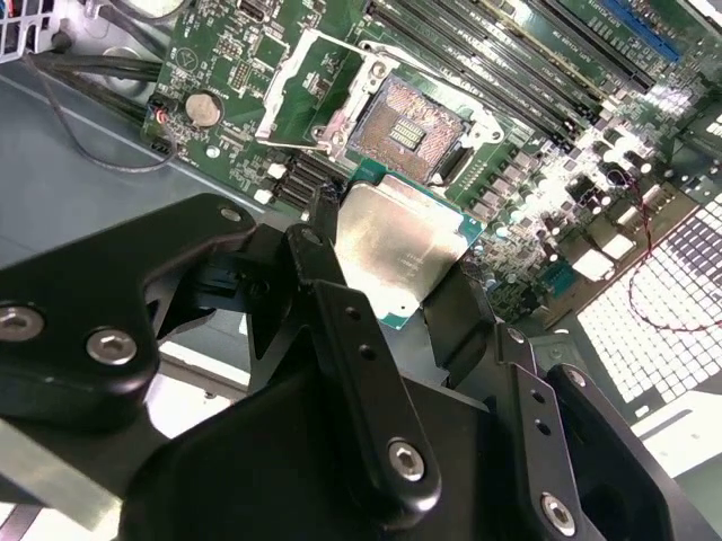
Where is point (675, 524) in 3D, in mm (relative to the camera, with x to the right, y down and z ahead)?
(56, 46, 79)

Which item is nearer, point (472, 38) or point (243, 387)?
point (243, 387)

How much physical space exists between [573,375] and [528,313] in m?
0.237

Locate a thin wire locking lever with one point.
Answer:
[296,144]

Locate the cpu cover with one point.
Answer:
(296, 85)

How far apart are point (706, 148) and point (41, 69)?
1.273 feet

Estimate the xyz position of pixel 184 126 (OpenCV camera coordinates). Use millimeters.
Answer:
(-109, -88, 275)

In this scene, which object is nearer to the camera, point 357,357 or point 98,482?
point 98,482

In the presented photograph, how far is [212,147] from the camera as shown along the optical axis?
0.281 m

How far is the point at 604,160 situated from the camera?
0.276m

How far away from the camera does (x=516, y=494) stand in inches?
2.75

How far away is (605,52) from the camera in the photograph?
0.242 m

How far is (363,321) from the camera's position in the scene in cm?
8.8

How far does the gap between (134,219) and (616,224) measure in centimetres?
29.3

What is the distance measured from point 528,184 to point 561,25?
0.309ft

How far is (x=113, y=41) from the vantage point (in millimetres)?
264

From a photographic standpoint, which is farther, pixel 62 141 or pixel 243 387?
pixel 62 141

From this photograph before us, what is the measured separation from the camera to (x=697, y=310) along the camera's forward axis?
236mm

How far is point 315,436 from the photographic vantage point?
0.228 ft
